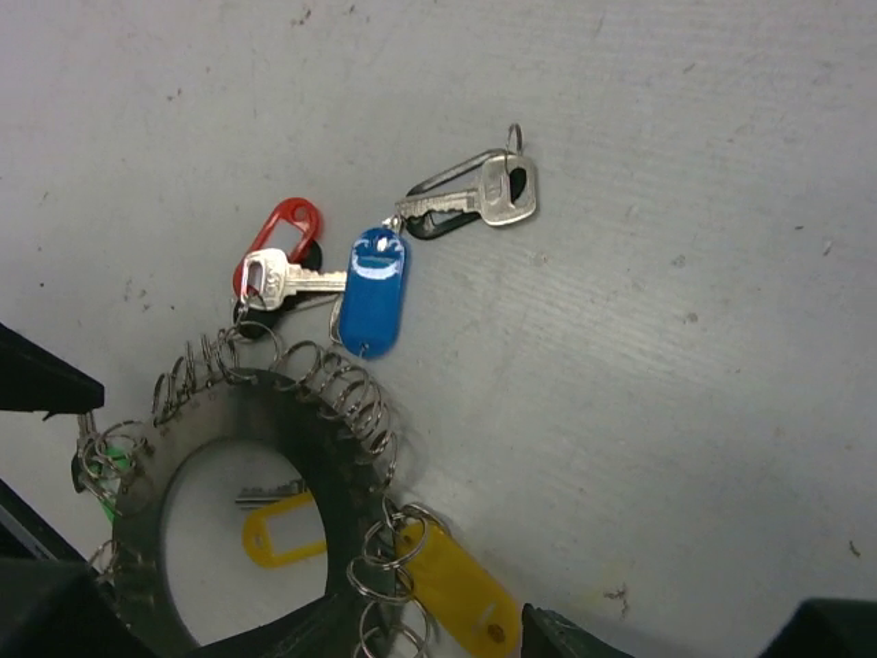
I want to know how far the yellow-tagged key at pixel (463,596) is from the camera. Its depth is about 0.162m.
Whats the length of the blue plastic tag It measures roughly 0.046m.
